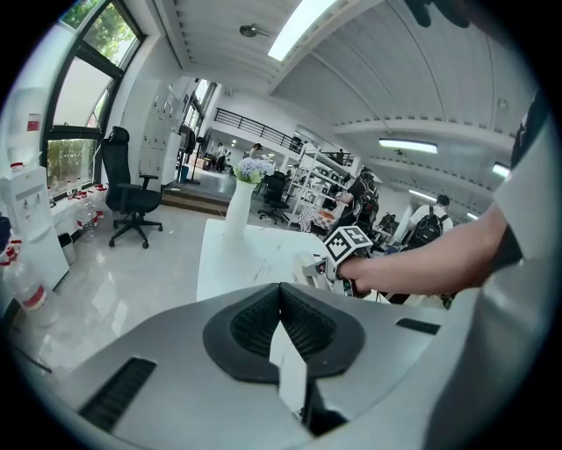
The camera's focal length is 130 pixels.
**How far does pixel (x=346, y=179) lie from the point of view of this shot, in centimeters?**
It's 329.0 centimeters away.

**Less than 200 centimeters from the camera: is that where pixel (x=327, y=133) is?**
nope

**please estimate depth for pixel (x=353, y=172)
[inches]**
That's 155.0 inches.

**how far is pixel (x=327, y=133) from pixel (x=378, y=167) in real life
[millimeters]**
Somewhere around 2306 millimeters.

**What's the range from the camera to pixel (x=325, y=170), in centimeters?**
318.2 centimeters, roughly.

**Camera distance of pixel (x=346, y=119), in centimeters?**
Its depth is about 244.2 centimeters.

